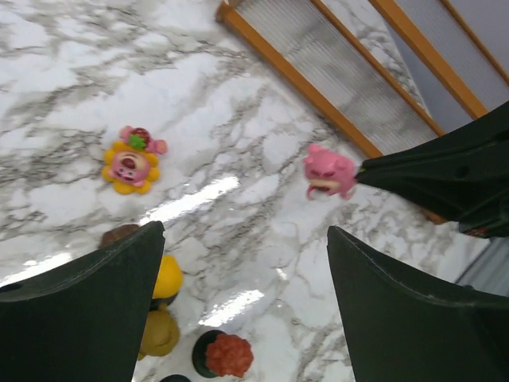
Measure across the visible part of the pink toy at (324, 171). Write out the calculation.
Actual size ≈ 4.0 cm
Edges: (304, 171), (354, 172)
Size in the image = √((354 - 304)² + (172 - 171)²) = 50 px
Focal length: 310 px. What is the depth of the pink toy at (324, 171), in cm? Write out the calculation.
Depth = focal length × actual size / size in the image = 310 × 4.0 / 50 = 24.8 cm
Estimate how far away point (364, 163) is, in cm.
25.0
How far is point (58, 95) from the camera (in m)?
0.32
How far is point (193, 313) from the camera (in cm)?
33.2
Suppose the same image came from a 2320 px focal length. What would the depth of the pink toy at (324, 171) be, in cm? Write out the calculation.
Depth = focal length × actual size / size in the image = 2320 × 4.0 / 50 = 185.6 cm
